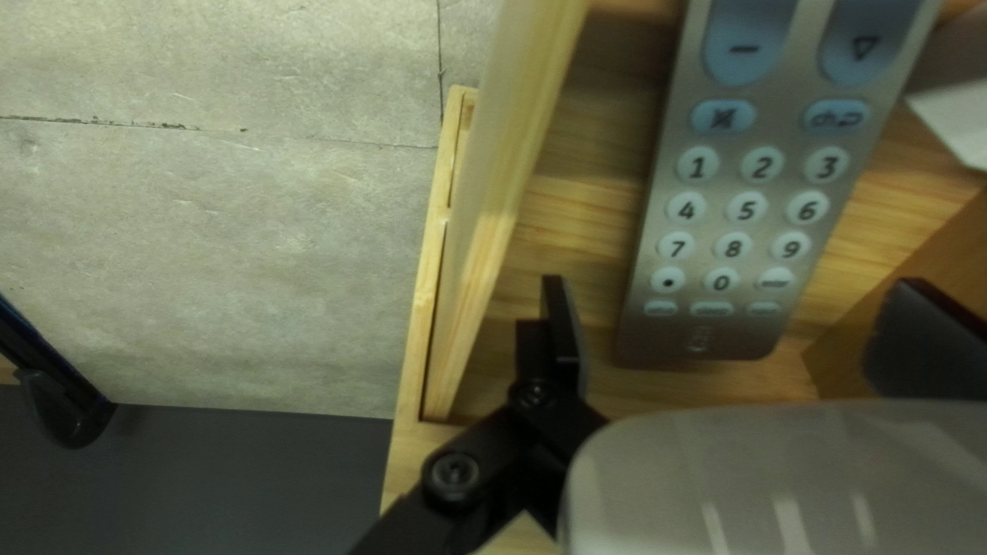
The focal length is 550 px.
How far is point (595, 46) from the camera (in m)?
0.13
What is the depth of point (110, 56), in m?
0.23
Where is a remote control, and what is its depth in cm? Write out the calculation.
Location: (734, 226)
Edge pixels: (654, 154), (847, 197)
Apparent size = sqrt((847 - 654)**2 + (197 - 154)**2) = 198 px
Physical size ~ 4.9 cm
Depth = focal length * physical size / apparent size = 550 * 4.9 / 198 = 13.6 cm
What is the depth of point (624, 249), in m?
0.17
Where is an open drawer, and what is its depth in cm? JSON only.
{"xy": [575, 226], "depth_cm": 17.3}
